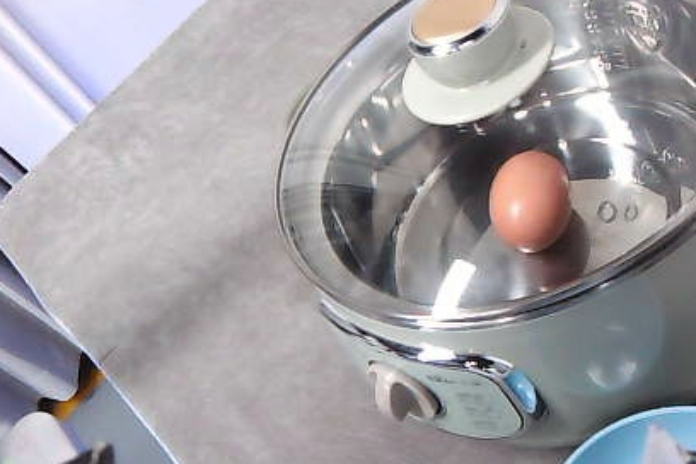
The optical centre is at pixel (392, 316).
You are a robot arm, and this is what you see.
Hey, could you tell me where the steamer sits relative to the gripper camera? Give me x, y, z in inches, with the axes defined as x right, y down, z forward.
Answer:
(2.7, 0.1, 11.7)
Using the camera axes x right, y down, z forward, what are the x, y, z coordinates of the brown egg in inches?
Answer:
(2.7, -2.3, 15.0)
